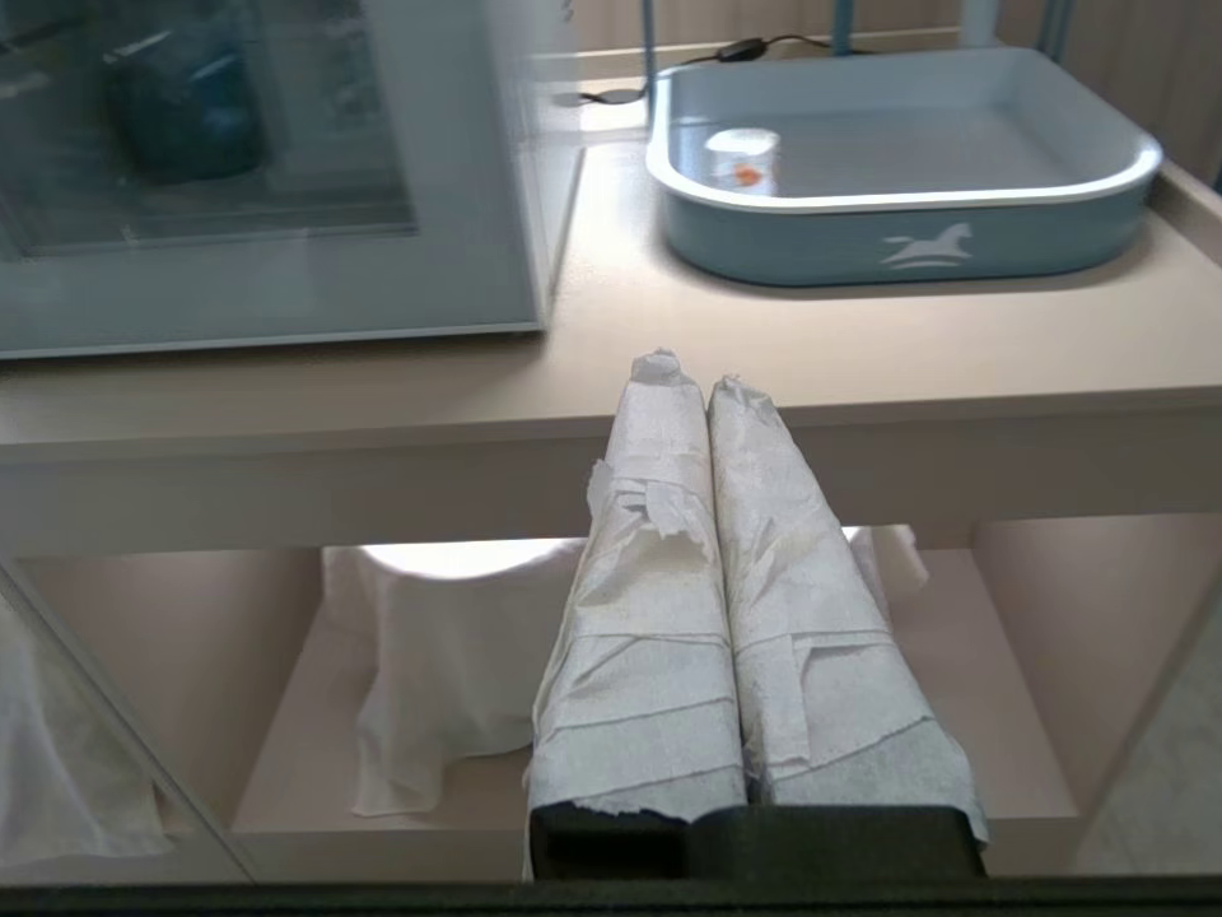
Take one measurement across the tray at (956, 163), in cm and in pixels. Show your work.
Physical size ≈ 33.0 cm
Edges: (655, 178), (1161, 154)
Apparent size = √((1161 − 655)² + (178 − 154)²) = 507 px
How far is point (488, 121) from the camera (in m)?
0.425
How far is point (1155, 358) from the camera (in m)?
0.464
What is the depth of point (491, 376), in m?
0.493
